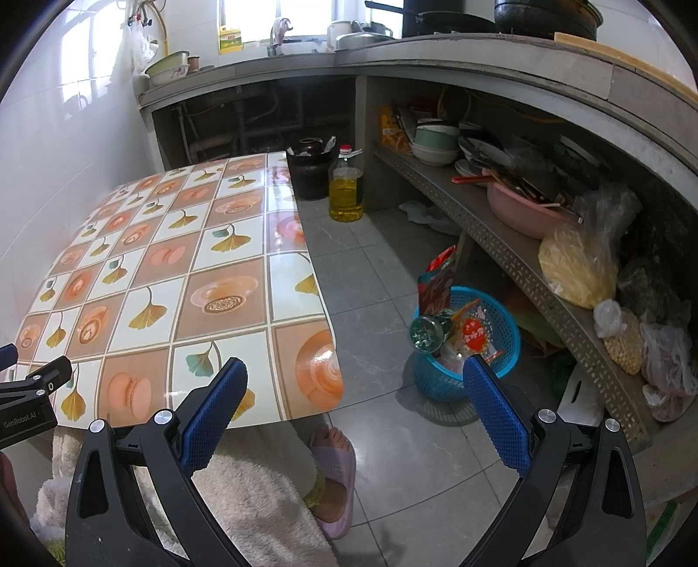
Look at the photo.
Operator: Find the distance between the spot at pixel 409,101 and the camera. In cm, please. Just the number.
Robot: 92.9
Operator: Estimate, in the real 3D scene, the distance from the spot at pixel 440,350 to the pink basin at 518,214. In cm, please. Just the number.
Robot: 35.1
Operator: What is the Euclidean distance between the red packet at 436,287 and the spot at pixel 390,451, in cm? Just the number.
Robot: 40.4
Operator: Give a pixel on a crushed bottle, and its distance along the optical axis in cm.
Robot: 430,333, 47.9 cm
